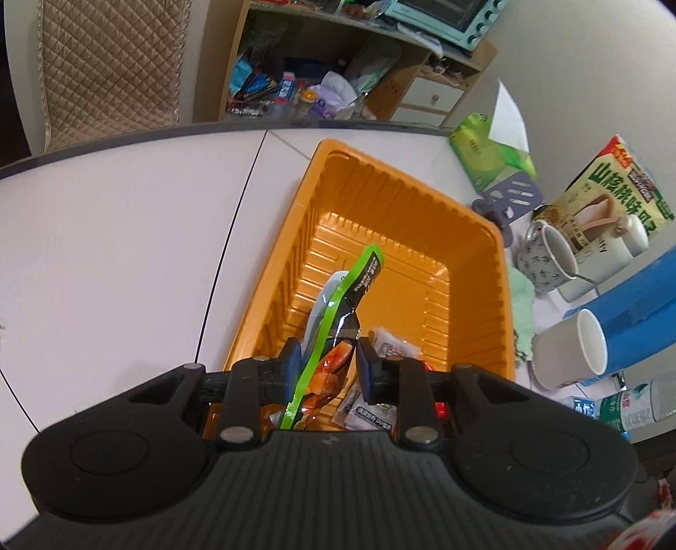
[INFO] distance camera to the spot at pixel (x=197, y=356): 0.208 m
[INFO] range to the spot at pixel (x=458, y=354): 0.274 m
[INFO] the spot at pixel (x=273, y=375) camera range: 0.102 m
[INFO] range to the spot at pixel (x=520, y=397): 0.071 m
